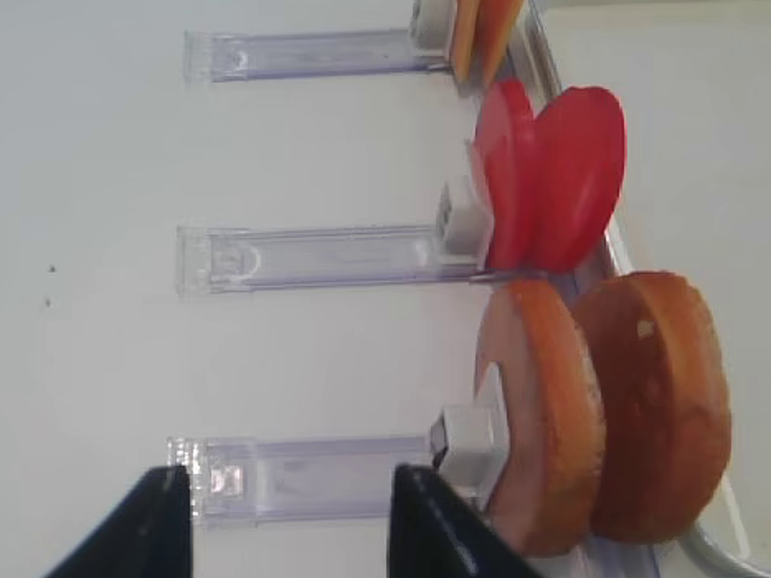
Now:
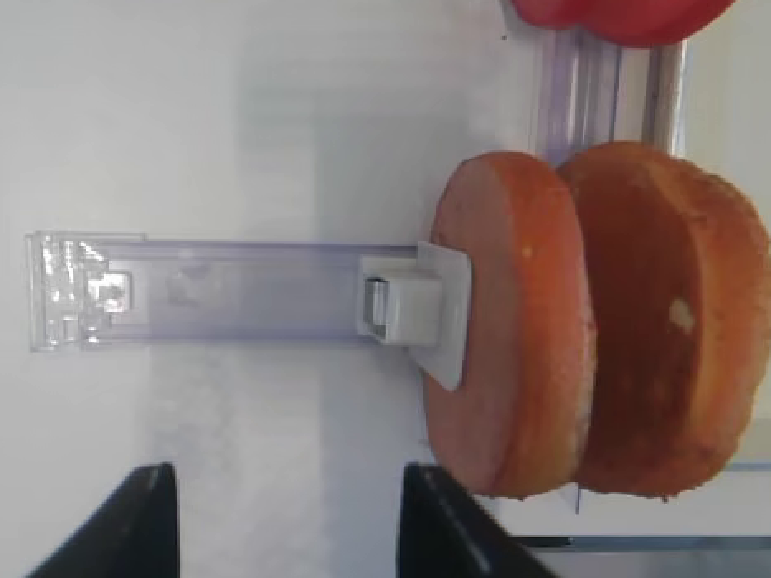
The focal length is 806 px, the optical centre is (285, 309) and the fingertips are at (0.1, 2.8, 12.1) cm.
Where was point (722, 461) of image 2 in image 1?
[723, 427]
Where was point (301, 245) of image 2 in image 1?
[374, 439]
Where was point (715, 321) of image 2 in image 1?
[665, 315]
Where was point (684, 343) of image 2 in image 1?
[652, 340]
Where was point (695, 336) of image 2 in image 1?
[657, 330]
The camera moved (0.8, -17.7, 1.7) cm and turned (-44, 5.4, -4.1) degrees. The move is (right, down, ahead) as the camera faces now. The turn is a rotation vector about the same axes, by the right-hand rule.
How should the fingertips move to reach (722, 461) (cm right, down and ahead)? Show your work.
Match in image 1: (723, 427)
Lens distortion: small
Without the rotation = (723, 427) rotated by (44, -5.4, 4.1) degrees = (714, -219)
Disparity in y = -219 - 461 = -680 px
Pixels from centre = -219 - 309 = -528 px
Depth = (focal length * move down - pixels from centre * move ahead) / disparity = (806 * (-17.7) - (-528) * 1.7) / (-680) = (-14266.2 - (-897.6)) / (-680) = -13368.6 / (-680) = 19.7 cm
Right of the camera ≈ 10.5 cm
Down from the camera ≈ 3.7 cm
From the fingertips = (right, down, depth) - fingertips = (10.5, 3.7, 19.7) - (0.1, 2.8, 12.1) = (10.4, 0.9, 7.6) cm
If I closed now, would that point be between the fingertips? no
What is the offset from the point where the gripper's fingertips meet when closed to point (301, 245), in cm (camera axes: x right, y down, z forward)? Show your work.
Match in image 1: (374, 439)
Lens distortion: small
Without the rotation = (374, 439) rotated by (44, -5.4, 4.1) degrees = (318, -245)
Disparity in y = -245 - 245 = -490 px
Pixels from centre = -245 - 309 = -554 px
Depth = (focal length * move down - pixels from centre * move ahead) / disparity = (806 * (-17.7) - (-554) * 1.7) / (-490) = (-14266.2 - (-941.8)) / (-490) = -13324.4 / (-490) = 27.2 cm
Right of the camera = (x - centre x) * depth / focal length = (301 - 285) * 27.2 / 806 = 0.5 cm
Down from the camera = (y - centre y) * depth / focal length = (245 - 309) * 27.2 / 806 = -2.2 cm
From the fingertips = (right, down, depth) - fingertips = (0.5, -2.2, 27.2) - (0.1, 2.8, 12.1) = (0.4, -5.0, 15.1) cm
If I closed now, would that point be between the fingertips? no
